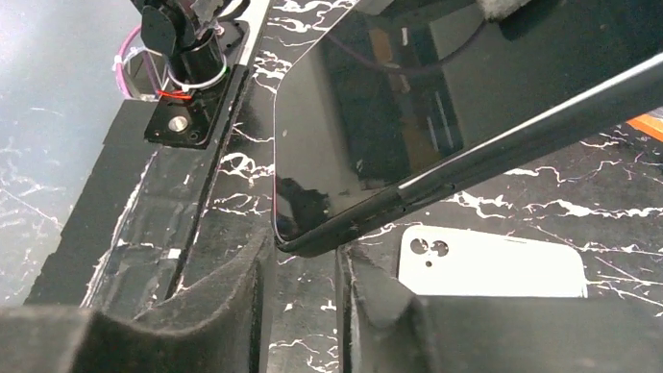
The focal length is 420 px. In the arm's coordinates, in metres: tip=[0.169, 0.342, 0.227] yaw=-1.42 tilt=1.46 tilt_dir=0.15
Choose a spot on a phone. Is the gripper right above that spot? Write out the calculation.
Phone: at (429, 97)
Spot straight below the gripper: (305, 238)
Offset right in the image ~ 0.033 m
Offset up in the image ~ 0.003 m
Image right, in the arm's axes = (cos(yaw), sin(yaw)) = (cos(-1.42), sin(-1.42)) = (0.150, -0.989)
Image up, in the arm's axes = (-sin(yaw), cos(yaw)) = (0.989, 0.150)
Move = offset right * image right + offset up * image up = 0.033 * (0.150, -0.989) + 0.003 * (0.989, 0.150) = (0.008, -0.032) m
Target = tip + move = (0.169, 0.342) + (0.008, -0.032) = (0.177, 0.310) m
Length of the move = sqrt(0.008**2 + (-0.032)**2) = 0.033 m
Lined up (within 0.02 m)? 0.033 >= 0.02, so no
